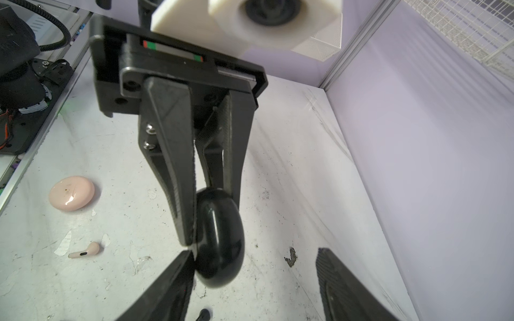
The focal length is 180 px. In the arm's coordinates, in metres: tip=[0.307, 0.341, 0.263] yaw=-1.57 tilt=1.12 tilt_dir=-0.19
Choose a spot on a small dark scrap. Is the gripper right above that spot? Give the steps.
Small dark scrap: at (291, 260)
Going straight down, the gripper lands at: (197, 281)
Error right in the picture ~ 0.170 m
Error up in the picture ~ 0.036 m
Picture right, in the arm's axes = (cos(yaw), sin(yaw)) = (cos(-1.57), sin(-1.57)) = (0.001, -1.000)
Picture up, in the arm's axes = (-sin(yaw), cos(yaw)) = (1.000, 0.001)
Move = error right * picture right + error up * picture up = 0.170 * (0.001, -1.000) + 0.036 * (1.000, 0.001) = (0.036, -0.170) m
Goal = tip + move = (0.307, 0.341) + (0.036, -0.170) = (0.343, 0.171) m
Distance to move = sqrt(0.036**2 + (-0.170)**2) = 0.174 m
Lined up (within 0.02 m)? 0.174 >= 0.02, so no
